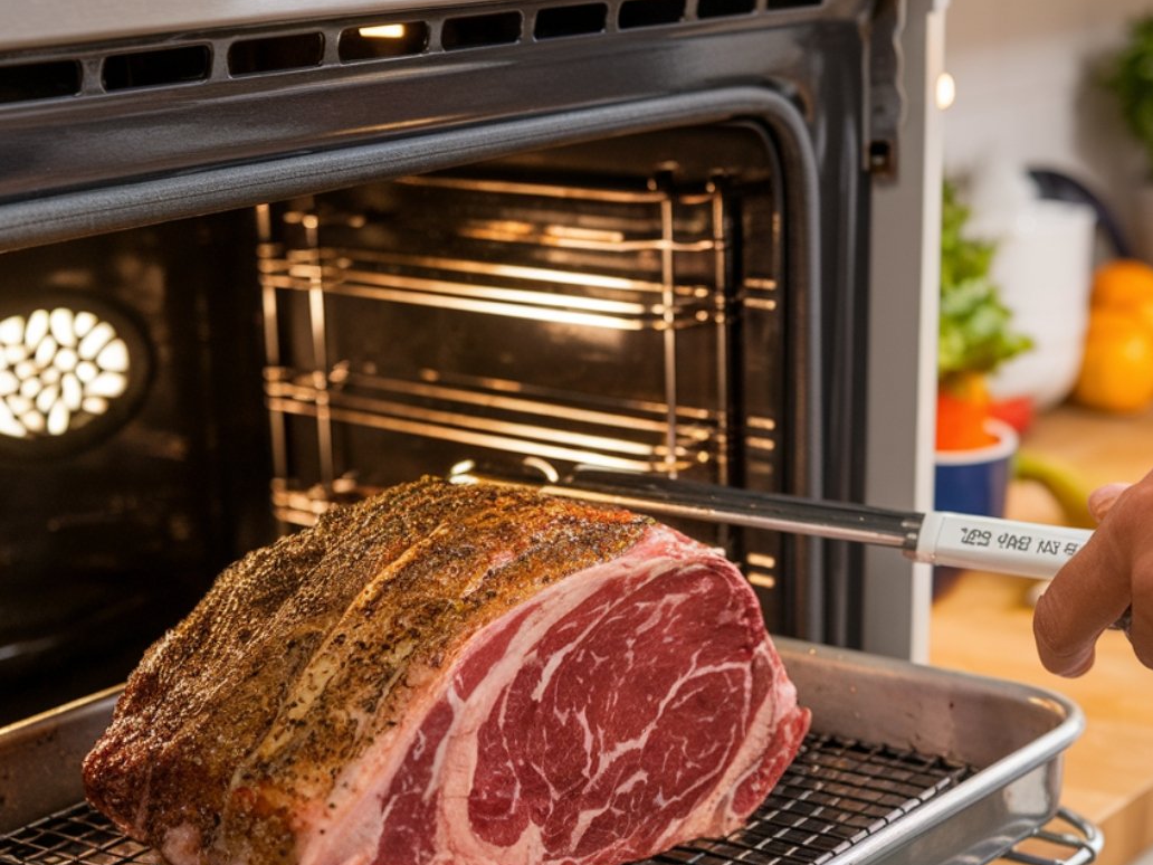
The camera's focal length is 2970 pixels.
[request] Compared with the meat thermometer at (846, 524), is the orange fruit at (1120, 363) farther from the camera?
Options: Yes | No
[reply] Yes
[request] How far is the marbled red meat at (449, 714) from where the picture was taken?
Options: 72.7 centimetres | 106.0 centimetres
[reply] 106.0 centimetres
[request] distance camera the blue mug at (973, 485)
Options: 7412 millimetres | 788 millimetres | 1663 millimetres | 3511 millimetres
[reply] 1663 millimetres
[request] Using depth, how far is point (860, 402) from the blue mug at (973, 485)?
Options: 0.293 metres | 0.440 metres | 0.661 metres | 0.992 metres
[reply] 0.440 metres
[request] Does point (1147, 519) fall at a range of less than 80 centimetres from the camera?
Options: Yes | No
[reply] No
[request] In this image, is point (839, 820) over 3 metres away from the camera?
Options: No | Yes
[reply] No
